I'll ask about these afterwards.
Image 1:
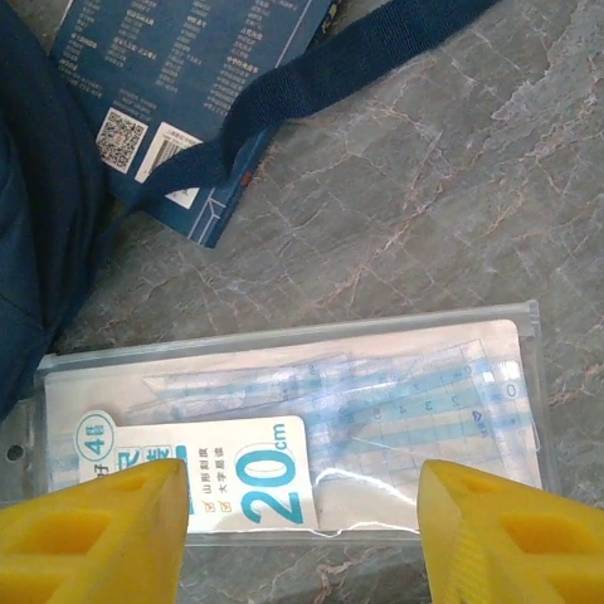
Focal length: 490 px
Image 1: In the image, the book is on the left.
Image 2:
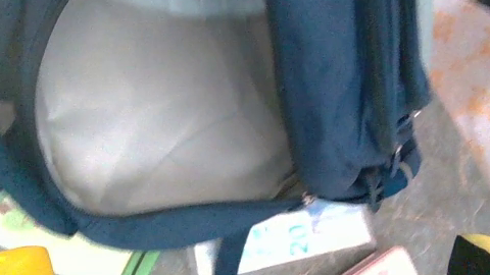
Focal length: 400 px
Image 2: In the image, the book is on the left.
